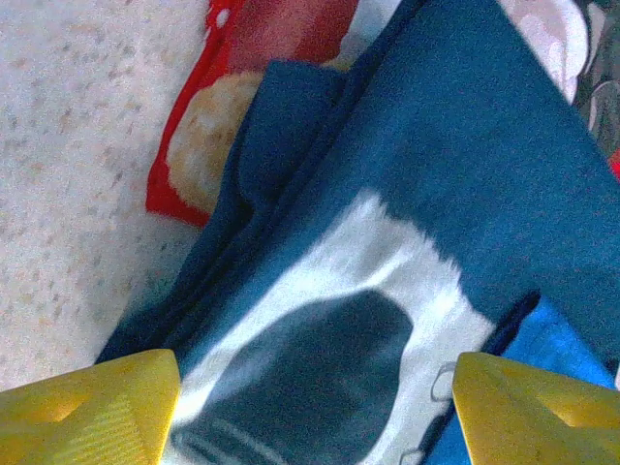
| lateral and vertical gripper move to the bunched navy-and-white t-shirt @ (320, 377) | right by 0.2 cm, down by 1.8 cm |
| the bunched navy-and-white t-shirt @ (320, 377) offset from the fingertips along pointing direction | 1.4 cm |
